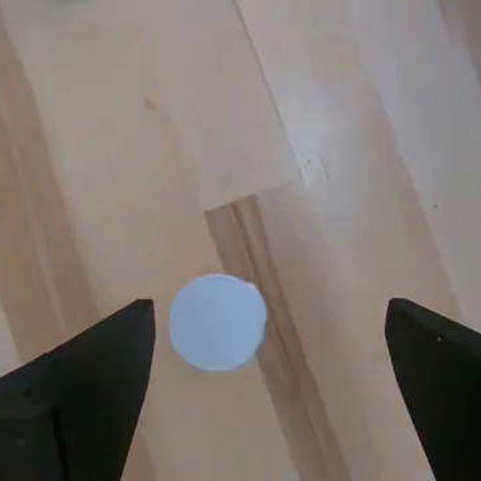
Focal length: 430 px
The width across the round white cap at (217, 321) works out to 1.0 inches.
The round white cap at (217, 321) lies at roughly 4.6 inches from the camera.
